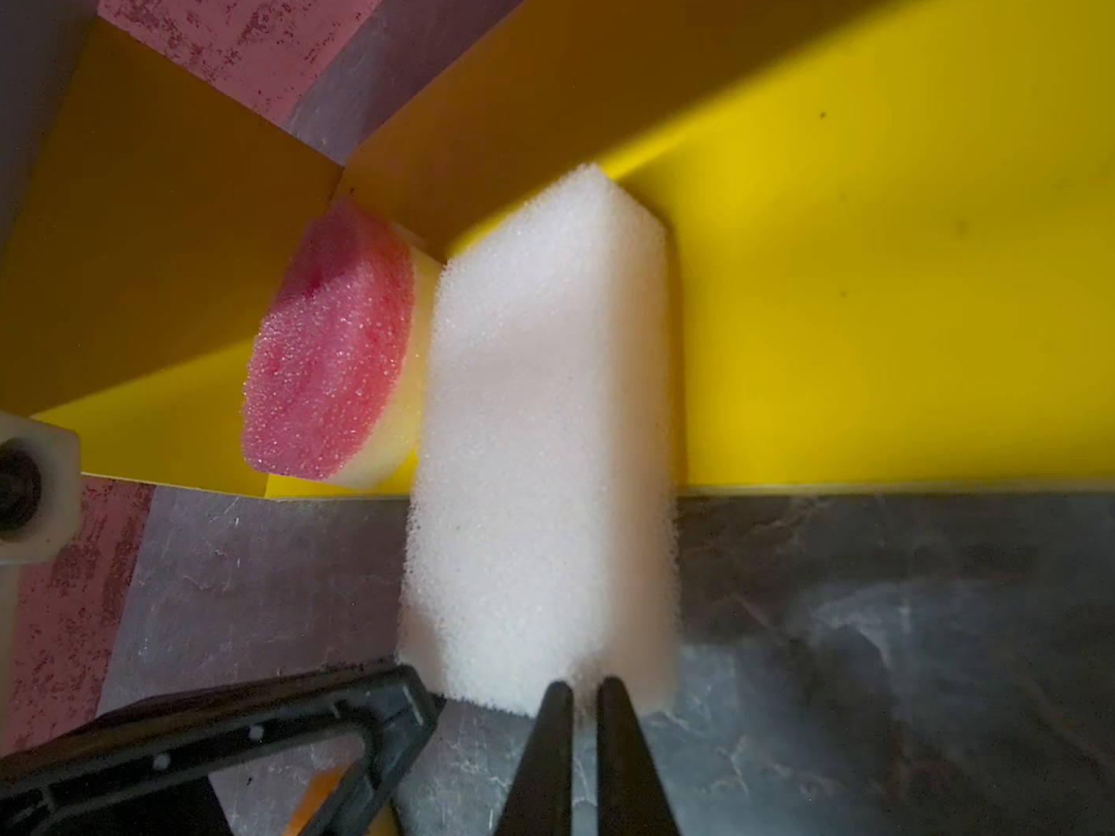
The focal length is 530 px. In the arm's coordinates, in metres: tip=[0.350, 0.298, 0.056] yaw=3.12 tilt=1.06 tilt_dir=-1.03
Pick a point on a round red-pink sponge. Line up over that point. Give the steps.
Round red-pink sponge: pixel (328, 361)
Spot straight below the gripper: (690, 690)
Error right in the image ≈ -0.097 m
Error up in the image ≈ 0.092 m
Image right, in the arm's axes = (cos(yaw), sin(yaw)) = (cos(3.12), sin(3.12)) = (-1.000, 0.022)
Image up, in the arm's axes = (-sin(yaw), cos(yaw)) = (-0.022, -1.000)
Move = error right × image right + error up × image up = -0.097 × (-1.000, 0.022) + 0.092 × (-0.022, -1.000) = (0.095, -0.094) m
Goal = tip + move = (0.350, 0.298) + (0.095, -0.094) = (0.445, 0.204) m
Distance to move = √(0.095² + (-0.094)²) = 0.134 m
Lined up before the move (within 0.02 m)? 0.134 ≥ 0.02, so no
